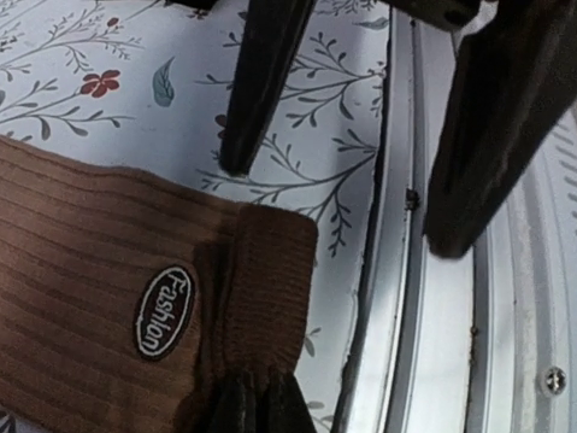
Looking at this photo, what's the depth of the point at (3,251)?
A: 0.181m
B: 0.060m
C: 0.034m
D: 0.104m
D: 0.104m
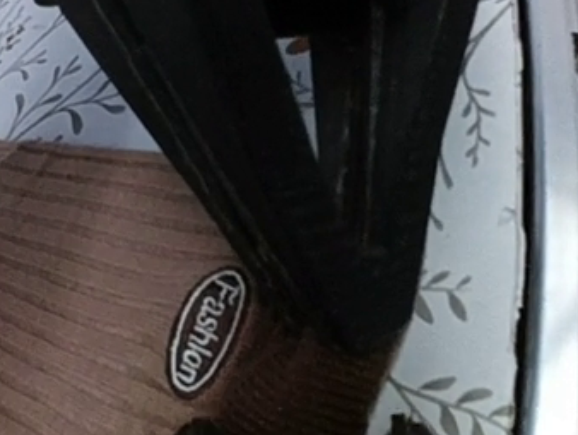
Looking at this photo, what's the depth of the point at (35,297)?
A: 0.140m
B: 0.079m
A: 0.140m
